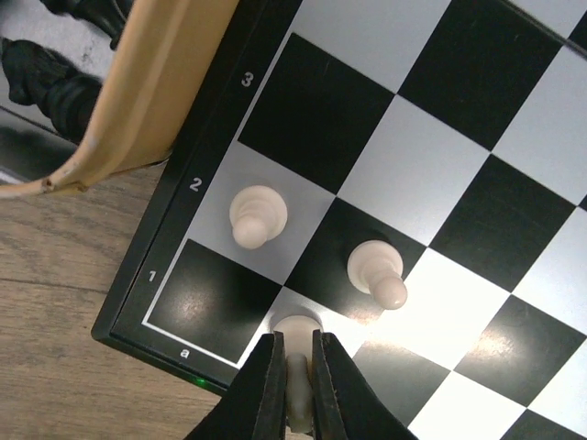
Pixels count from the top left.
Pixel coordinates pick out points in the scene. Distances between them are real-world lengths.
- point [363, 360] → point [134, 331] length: 2.9 inches
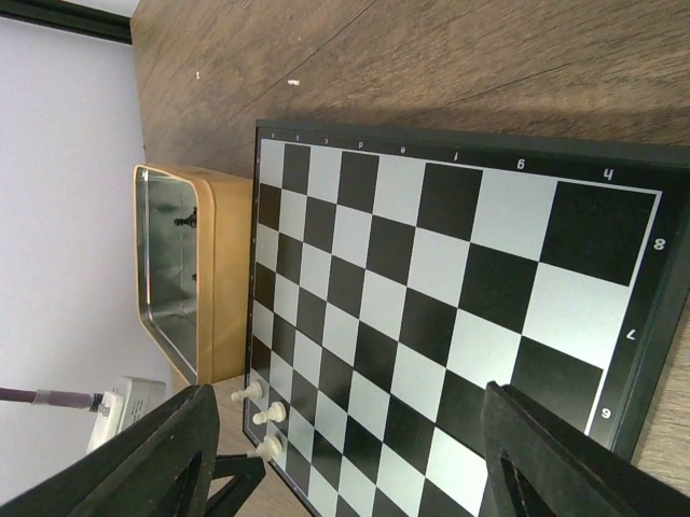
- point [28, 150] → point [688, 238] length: 27.9 inches
